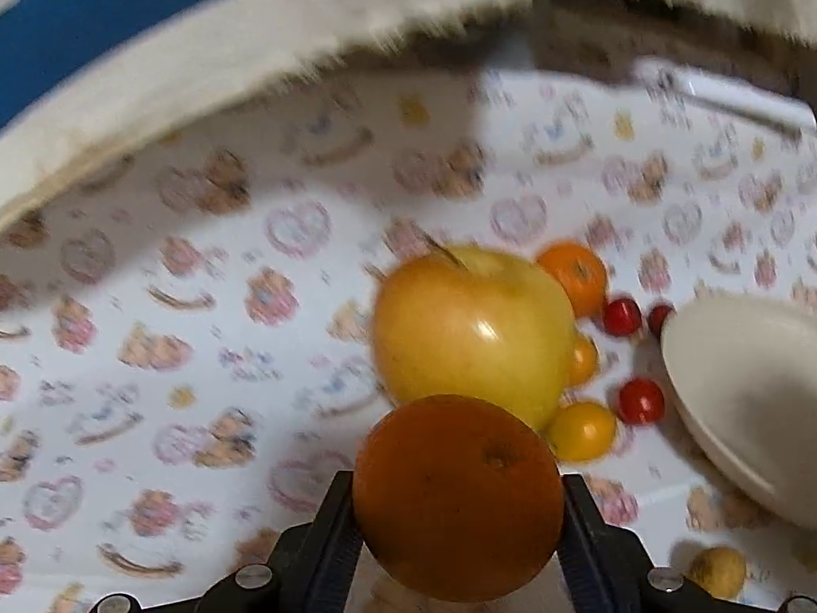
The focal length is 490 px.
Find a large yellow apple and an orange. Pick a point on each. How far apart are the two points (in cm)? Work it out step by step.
Large yellow apple: pixel (463, 320), depth: about 17.6 cm
Orange: pixel (458, 489), depth: about 9.6 cm
Offset across the image: about 4.0 cm
Depth offset = 17.6 - 9.6 = 8.0 cm
Straight-line distance = sqrt(offset across the image^2 + depth offset^2) = sqrt(4.0^2 + 8.0^2) = 8.9 cm
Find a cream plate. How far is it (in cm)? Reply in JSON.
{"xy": [759, 374], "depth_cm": 25.3}
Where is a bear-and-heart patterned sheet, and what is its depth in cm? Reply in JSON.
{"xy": [139, 384], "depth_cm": 23.3}
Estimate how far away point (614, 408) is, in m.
0.238
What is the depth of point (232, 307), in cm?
26.5
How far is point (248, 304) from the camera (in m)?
0.267
